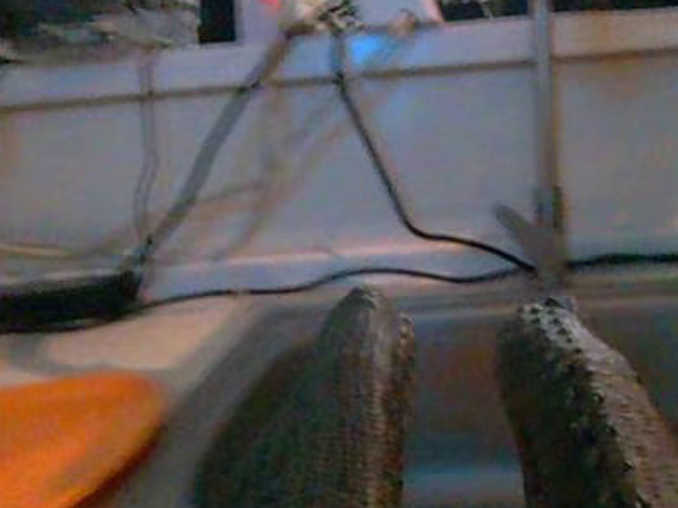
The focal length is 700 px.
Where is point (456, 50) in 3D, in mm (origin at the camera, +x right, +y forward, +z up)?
(105, 609, 181)

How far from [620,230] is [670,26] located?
0.189m

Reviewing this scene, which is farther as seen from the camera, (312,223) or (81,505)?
(312,223)

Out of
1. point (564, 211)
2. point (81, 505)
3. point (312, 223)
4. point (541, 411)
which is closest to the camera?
point (541, 411)

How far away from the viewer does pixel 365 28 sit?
60.7 cm

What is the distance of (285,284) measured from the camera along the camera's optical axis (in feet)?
2.251

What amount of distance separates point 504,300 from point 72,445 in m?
0.356

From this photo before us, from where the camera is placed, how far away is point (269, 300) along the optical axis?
26.06 inches

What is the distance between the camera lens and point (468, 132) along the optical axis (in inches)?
24.69

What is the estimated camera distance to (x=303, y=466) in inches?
2.57

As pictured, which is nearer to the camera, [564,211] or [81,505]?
[81,505]

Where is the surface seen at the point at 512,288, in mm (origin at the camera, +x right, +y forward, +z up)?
(158, 615, -31)

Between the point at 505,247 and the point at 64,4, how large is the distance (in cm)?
54.2

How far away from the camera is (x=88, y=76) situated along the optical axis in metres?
0.661

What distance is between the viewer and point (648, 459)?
0.062 m

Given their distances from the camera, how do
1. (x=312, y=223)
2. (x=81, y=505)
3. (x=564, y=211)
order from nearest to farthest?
(x=81, y=505) → (x=564, y=211) → (x=312, y=223)

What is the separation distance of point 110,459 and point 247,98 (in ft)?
1.249

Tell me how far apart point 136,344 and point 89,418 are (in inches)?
6.57

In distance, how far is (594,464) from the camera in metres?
0.064

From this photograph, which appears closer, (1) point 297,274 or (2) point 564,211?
(2) point 564,211

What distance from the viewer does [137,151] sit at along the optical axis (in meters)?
0.675

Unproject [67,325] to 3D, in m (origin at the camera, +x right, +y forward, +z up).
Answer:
(-0.245, 0.654, -0.066)

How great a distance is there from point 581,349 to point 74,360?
1.777ft
